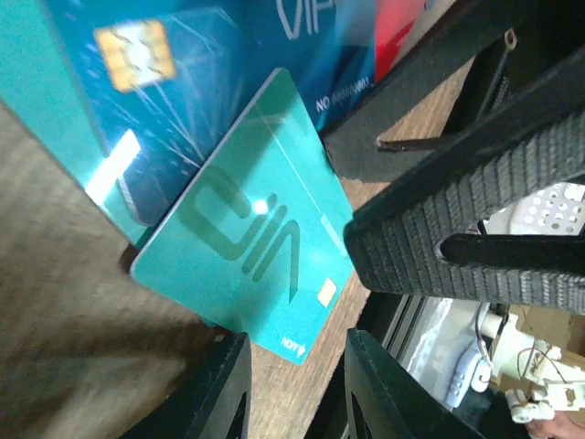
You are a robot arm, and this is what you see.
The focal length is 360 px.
- Report the point-to-point distance between pixel x=168, y=336 and the teal card at x=246, y=230.
- 0.029 m
- State how much farther from the camera pixel x=349, y=130 is than pixel x=376, y=401.
- 0.036 m
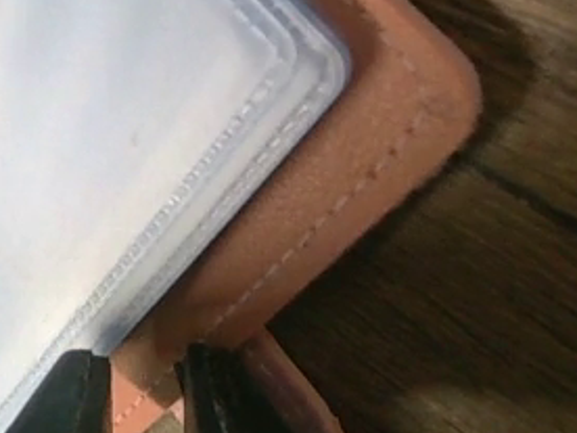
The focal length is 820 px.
- Report the point-to-point distance between pixel x=358, y=425 and pixel x=287, y=7.
- 0.047 m
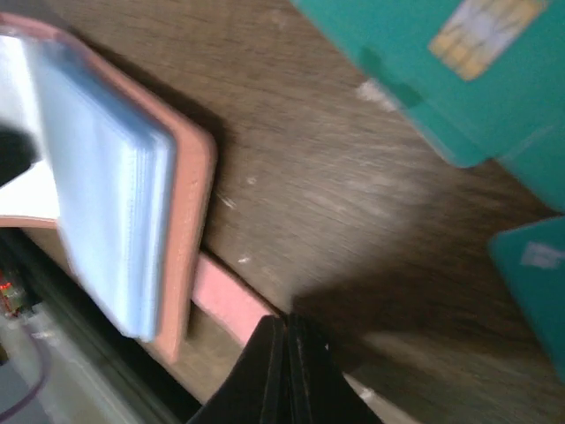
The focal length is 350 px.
- Report the point-to-point distance between the gold chip at x=481, y=30 and pixel x=342, y=65.
- 0.022 m
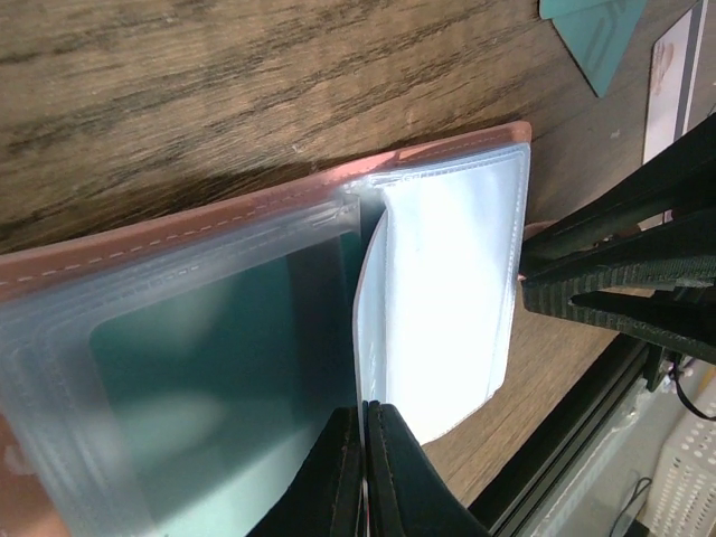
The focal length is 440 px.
- Report the point-to-point distance between the teal card at x=201, y=368 and pixel x=24, y=184.
- 0.046 m
